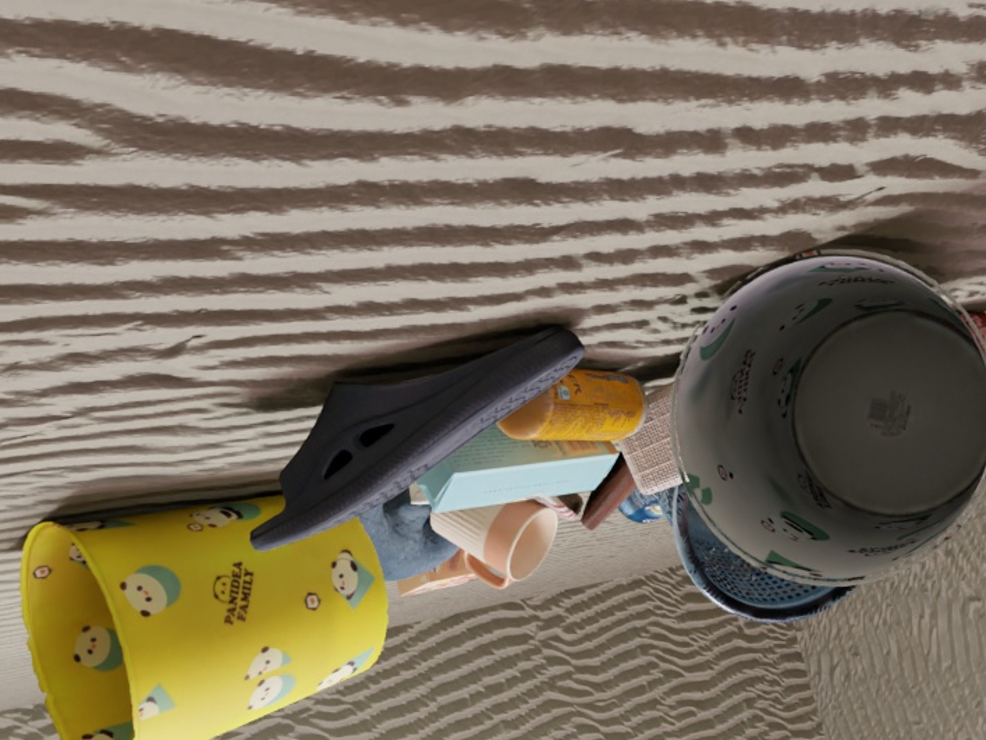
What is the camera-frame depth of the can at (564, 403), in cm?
101.7
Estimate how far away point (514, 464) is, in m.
1.03
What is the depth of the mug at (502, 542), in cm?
132.0
